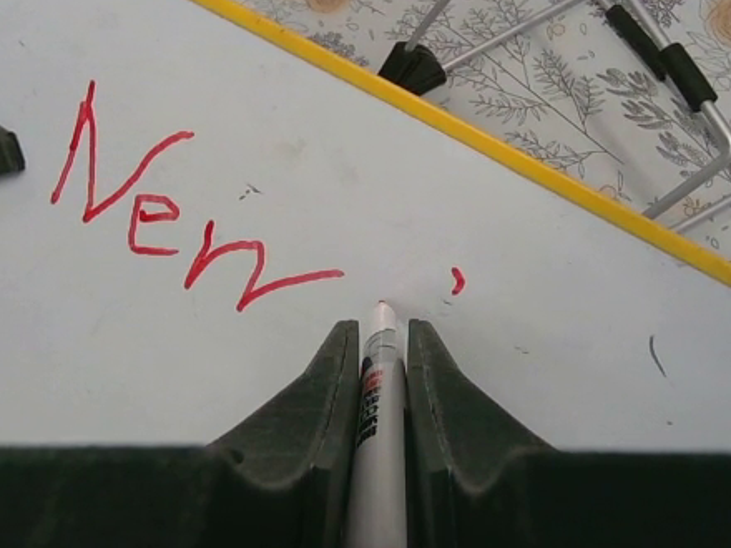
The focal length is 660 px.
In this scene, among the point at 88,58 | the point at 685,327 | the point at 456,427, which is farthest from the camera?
the point at 88,58

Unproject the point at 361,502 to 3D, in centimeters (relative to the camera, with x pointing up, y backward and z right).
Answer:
(-3.1, -9.0, 0.0)

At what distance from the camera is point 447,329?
0.203 meters

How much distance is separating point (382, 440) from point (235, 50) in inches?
5.82

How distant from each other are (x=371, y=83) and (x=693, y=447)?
0.143 metres

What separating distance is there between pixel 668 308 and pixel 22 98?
0.723 ft

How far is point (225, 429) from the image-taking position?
22.6cm

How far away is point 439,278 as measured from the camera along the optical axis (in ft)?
0.658

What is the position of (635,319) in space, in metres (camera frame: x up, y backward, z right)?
(-0.013, -0.187, 0.079)

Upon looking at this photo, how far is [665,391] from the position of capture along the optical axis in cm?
18.8

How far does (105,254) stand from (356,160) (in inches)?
3.78

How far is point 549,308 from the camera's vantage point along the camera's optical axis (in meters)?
0.193

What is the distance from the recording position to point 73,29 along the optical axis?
8.46 inches

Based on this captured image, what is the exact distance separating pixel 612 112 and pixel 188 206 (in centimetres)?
24.0

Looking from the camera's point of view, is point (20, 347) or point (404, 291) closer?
point (404, 291)

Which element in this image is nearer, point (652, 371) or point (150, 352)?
point (652, 371)

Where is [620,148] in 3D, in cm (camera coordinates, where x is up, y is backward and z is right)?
(6.7, -33.9, 13.6)

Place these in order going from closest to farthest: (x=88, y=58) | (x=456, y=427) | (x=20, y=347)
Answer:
(x=456, y=427)
(x=88, y=58)
(x=20, y=347)

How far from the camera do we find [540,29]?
0.373m

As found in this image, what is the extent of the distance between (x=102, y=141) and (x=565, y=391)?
171 mm

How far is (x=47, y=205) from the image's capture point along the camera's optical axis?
232 millimetres

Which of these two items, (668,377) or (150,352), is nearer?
(668,377)

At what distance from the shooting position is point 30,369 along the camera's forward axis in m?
0.245
